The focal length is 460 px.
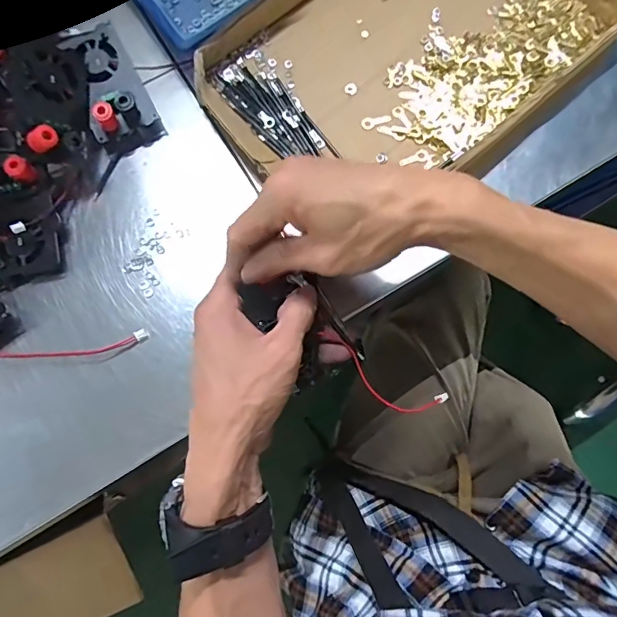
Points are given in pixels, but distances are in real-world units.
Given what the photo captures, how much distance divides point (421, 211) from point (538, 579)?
325 millimetres

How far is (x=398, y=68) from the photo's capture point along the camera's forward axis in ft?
1.326

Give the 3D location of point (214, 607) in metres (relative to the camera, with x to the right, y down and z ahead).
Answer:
(-0.055, 0.174, 0.268)

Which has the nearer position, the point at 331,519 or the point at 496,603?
the point at 496,603

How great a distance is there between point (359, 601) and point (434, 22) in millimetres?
526

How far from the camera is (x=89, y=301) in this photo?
360mm

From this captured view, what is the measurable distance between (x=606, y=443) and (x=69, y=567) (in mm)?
1093

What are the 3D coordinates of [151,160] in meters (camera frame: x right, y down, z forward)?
(-0.132, -0.125, 0.390)

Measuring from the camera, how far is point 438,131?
0.387m

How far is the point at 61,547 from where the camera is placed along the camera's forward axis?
27.21 inches

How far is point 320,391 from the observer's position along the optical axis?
53.3 cm

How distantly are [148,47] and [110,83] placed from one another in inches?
2.54

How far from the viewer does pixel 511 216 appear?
25.9 cm

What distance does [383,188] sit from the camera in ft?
0.835

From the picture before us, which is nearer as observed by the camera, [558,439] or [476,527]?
[476,527]

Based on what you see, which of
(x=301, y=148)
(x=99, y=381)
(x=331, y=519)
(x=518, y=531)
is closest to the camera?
(x=99, y=381)

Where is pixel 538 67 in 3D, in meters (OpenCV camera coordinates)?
(0.199, -0.209, 0.400)

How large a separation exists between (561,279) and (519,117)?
0.158m

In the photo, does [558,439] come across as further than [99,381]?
Yes

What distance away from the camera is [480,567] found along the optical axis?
389 millimetres

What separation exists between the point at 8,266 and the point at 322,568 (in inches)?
15.07

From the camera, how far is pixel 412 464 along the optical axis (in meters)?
0.482

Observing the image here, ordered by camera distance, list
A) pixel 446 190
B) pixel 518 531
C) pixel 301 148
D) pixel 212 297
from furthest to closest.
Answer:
pixel 518 531 > pixel 301 148 > pixel 212 297 > pixel 446 190
